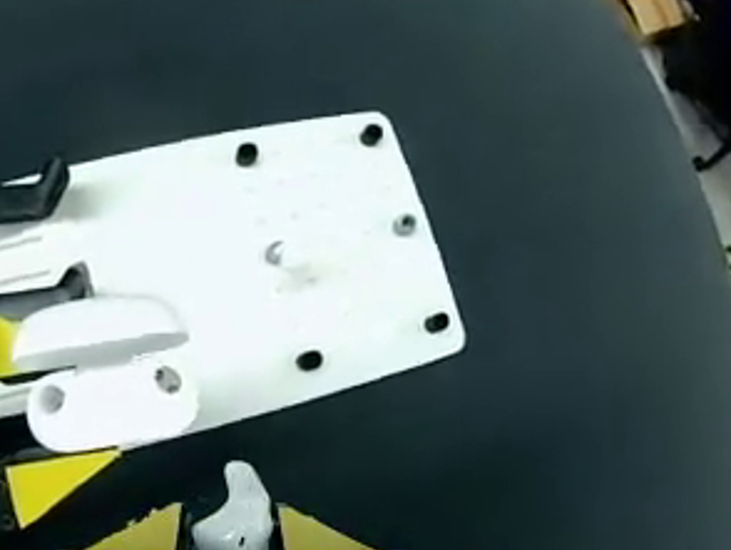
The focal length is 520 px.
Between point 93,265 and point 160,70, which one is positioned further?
point 160,70

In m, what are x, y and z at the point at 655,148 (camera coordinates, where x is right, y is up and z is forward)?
(0.296, 0.126, 0.458)

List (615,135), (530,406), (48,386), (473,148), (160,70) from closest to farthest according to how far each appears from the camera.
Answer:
(48,386) < (160,70) < (530,406) < (473,148) < (615,135)

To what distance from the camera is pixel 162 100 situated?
29.1 cm

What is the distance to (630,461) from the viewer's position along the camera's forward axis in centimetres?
35.8

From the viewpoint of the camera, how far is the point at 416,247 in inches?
12.46

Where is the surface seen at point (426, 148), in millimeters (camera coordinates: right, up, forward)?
(43, 85, 348)

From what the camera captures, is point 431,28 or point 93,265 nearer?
point 93,265

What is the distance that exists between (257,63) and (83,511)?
0.956ft

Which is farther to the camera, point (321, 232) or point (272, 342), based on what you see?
point (321, 232)

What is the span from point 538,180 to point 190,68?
257mm

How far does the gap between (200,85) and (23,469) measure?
257mm

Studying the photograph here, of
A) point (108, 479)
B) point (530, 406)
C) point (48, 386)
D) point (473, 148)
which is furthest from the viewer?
point (473, 148)

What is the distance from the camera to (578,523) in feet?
1.080

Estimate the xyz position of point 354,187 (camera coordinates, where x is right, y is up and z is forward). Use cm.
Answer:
(-0.6, 5.2, 31.2)

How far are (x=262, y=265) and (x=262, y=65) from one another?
0.456ft

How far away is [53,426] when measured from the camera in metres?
0.120

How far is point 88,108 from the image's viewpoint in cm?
27.4

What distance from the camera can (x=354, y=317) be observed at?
292mm

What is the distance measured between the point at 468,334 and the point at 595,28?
15.17 inches

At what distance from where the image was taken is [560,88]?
0.422 metres

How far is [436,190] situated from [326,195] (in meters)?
0.079

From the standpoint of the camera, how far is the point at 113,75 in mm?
284
